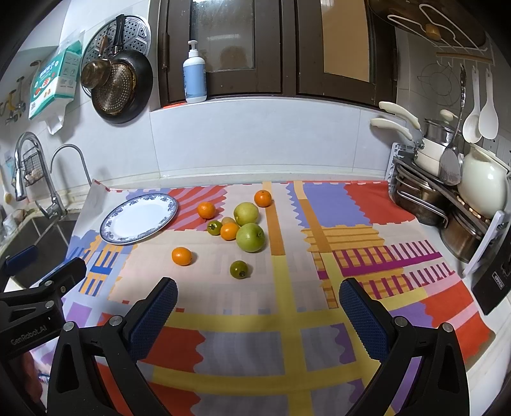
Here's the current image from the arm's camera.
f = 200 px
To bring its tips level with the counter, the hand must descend 13.7 centimetres.
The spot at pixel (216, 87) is 28.6 centimetres above the counter.
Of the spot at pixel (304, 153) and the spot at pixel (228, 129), the spot at pixel (304, 153) is lower.
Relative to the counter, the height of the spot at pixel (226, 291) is 0.0 centimetres.
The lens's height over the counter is 24.1 centimetres.
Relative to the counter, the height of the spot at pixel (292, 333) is 0.0 centimetres.
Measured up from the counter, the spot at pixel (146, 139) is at 16.7 centimetres.
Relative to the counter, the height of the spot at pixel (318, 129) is 16.6 centimetres.
